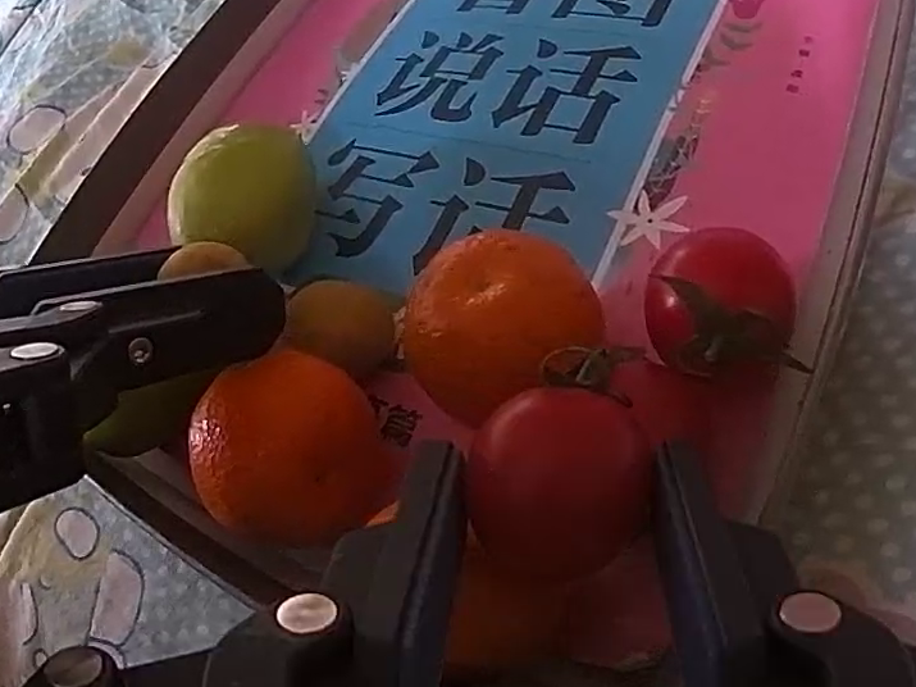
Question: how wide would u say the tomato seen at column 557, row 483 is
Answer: 1.0 inches

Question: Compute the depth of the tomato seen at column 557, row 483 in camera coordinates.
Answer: 4.2 inches

